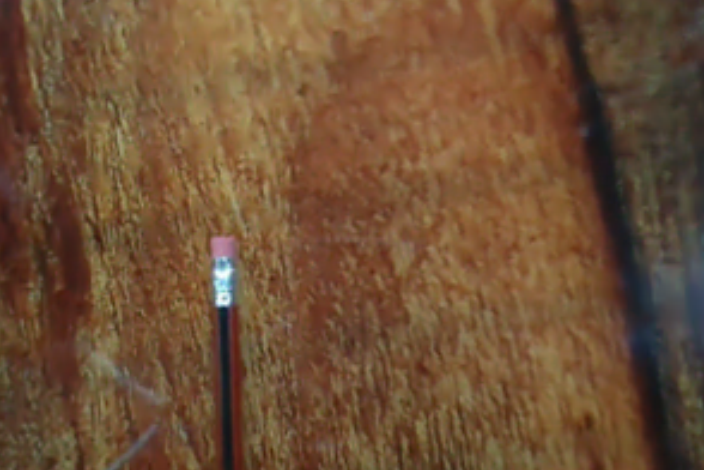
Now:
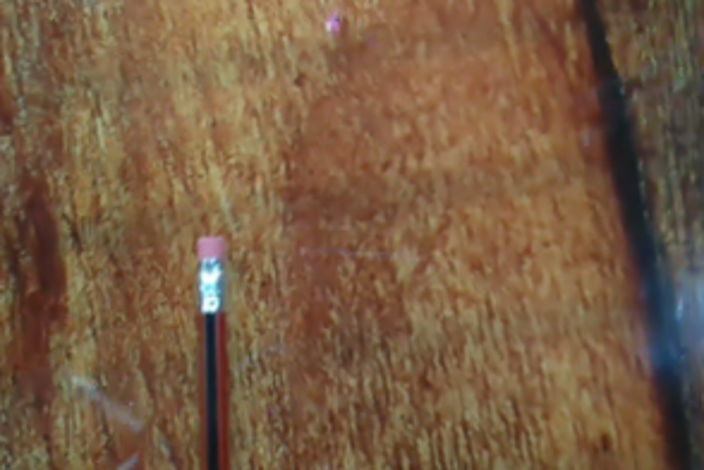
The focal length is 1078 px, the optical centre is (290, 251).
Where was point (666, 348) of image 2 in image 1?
[644, 334]
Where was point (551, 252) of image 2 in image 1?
[537, 247]
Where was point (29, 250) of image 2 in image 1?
[56, 251]
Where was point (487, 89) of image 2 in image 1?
[475, 97]
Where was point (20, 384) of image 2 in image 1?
[49, 375]
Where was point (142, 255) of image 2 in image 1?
[159, 254]
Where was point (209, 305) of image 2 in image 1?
[222, 300]
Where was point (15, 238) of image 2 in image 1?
[43, 240]
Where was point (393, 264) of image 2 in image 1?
[392, 260]
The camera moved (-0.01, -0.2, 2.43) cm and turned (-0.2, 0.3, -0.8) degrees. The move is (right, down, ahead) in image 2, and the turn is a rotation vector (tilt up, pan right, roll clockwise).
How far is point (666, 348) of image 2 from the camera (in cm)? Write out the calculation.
In image 1: (644, 334)
Lens distortion: small
With the camera's turn undone = (644, 334) rotated by (0.2, -0.3, 0.8) degrees = (636, 335)
Shift in x = 636 - 666 = -30 px
Pixels from centre = 636 - 290 = 346 px
Depth = (focal length · move right - pixels from centre · move ahead) / shift = (1078 · (-0.01) - 346 · 2.43) / (-30) = (-10.78 - 840.78) / (-30) = -851.56 / (-30) = 28.4 cm
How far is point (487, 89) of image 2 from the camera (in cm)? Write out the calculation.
In image 1: (475, 97)
Lens distortion: small
With the camera's turn undone = (475, 97) rotated by (0.2, -0.3, 0.8) degrees = (471, 96)
Shift in x = 471 - 487 = -16 px
Pixels from centre = 471 - 290 = 181 px
Depth = (focal length · move right - pixels from centre · move ahead) / shift = (1078 · (-0.01) - 181 · 2.43) / (-16) = (-10.78 - 439.83) / (-16) = -450.61 / (-16) = 28.2 cm
